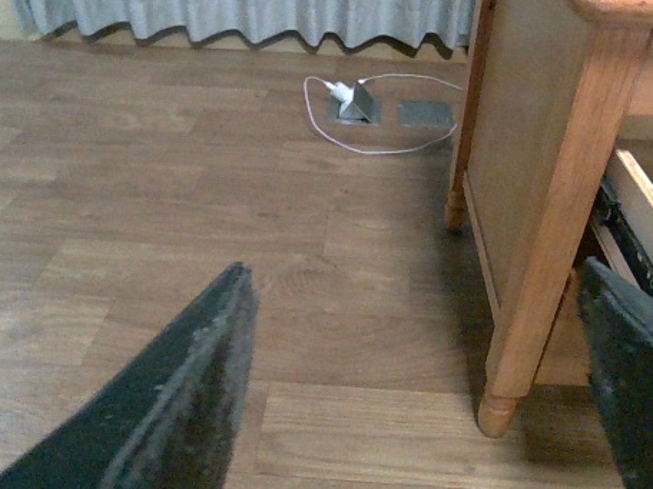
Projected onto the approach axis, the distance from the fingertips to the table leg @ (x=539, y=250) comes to thirty centimetres.
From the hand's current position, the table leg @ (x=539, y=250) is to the right.
